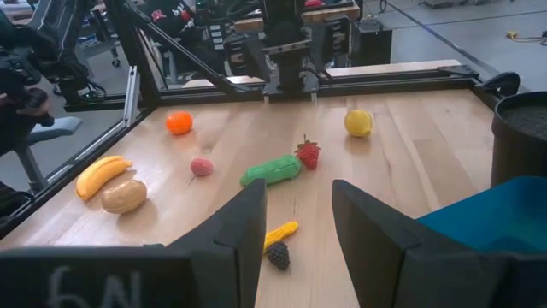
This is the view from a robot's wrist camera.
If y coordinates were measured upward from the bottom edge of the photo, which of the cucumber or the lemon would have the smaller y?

the cucumber

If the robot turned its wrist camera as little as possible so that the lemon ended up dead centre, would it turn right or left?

right

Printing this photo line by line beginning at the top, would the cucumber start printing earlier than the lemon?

no

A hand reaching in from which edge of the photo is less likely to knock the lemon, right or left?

left

